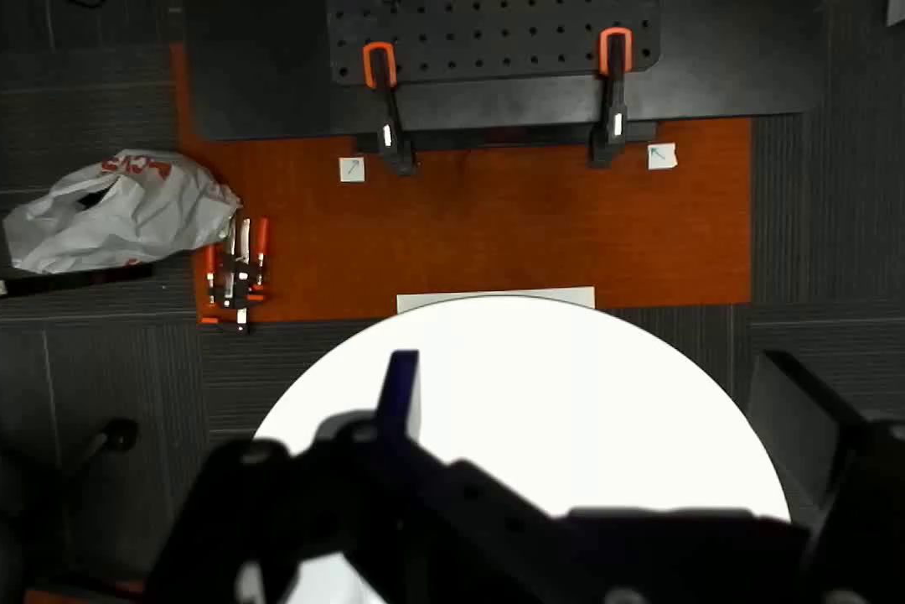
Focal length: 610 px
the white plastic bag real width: 21.4 centimeters.
